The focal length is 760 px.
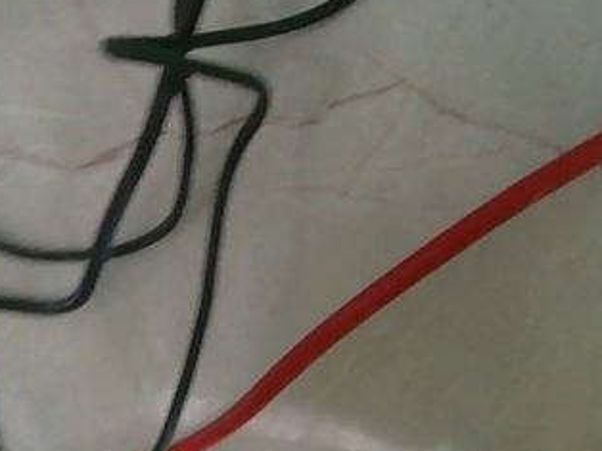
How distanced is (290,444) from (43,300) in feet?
0.155

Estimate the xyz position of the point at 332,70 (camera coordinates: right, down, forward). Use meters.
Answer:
(0.004, -0.020, 0.099)

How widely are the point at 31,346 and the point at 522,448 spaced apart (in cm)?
8.1

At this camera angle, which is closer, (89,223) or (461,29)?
(461,29)

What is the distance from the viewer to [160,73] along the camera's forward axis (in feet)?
0.353

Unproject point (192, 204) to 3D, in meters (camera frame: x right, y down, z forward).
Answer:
(-0.016, -0.003, 0.110)

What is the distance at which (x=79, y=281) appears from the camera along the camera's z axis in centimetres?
12.1

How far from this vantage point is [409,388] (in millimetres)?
104

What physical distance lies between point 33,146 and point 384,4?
5.9 cm

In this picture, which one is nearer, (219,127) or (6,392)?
(219,127)

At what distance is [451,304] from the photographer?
0.100 metres

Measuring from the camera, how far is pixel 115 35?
0.109m

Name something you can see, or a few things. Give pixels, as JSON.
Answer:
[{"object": "red strand", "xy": [560, 173]}]

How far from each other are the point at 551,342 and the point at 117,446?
0.073m

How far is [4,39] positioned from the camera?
11.6 cm

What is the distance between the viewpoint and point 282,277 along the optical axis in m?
0.108

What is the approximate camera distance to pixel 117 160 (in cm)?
11.3

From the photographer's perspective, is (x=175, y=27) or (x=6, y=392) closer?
(x=175, y=27)
